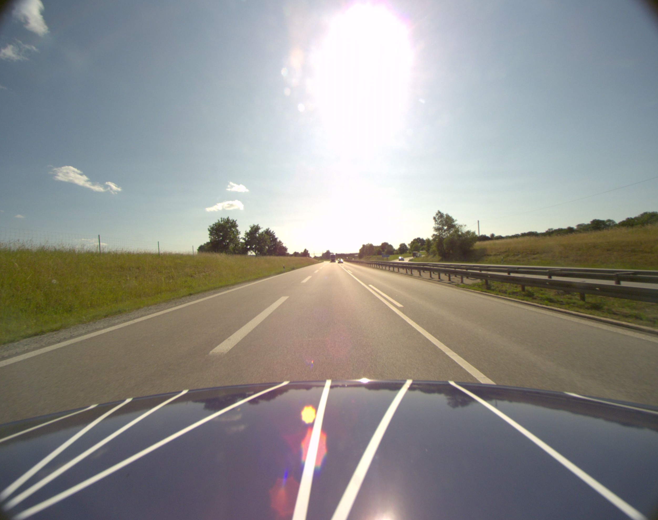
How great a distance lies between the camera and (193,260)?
23.5m

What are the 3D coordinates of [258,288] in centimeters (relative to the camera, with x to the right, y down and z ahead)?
(-416, 170, 1400)

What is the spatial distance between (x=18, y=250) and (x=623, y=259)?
137 feet

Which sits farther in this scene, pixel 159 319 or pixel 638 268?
pixel 638 268

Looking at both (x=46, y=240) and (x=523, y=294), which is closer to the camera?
(x=523, y=294)

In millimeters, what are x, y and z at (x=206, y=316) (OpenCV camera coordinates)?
(-3775, 1753, 7339)

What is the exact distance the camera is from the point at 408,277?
1906cm

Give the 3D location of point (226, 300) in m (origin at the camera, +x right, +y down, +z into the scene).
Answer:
(-4.43, 1.73, 10.28)

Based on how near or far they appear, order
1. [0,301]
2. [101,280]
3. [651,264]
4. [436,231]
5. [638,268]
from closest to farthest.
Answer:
[0,301] < [101,280] < [638,268] < [651,264] < [436,231]

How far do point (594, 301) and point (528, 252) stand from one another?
110 ft

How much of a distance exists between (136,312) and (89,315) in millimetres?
2559

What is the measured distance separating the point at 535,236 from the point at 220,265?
49.4m

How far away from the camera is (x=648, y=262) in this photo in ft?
62.7

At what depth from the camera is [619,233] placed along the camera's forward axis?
91.8 ft

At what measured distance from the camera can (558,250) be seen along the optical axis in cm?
2833

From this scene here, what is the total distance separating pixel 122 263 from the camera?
14997 mm

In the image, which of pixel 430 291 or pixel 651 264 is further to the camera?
pixel 651 264

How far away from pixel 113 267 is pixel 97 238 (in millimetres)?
2630

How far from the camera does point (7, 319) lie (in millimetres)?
7437

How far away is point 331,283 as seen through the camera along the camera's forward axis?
626 inches

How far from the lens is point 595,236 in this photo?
2895 centimetres

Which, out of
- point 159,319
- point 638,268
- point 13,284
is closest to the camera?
point 159,319

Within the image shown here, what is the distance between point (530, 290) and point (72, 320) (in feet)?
50.9
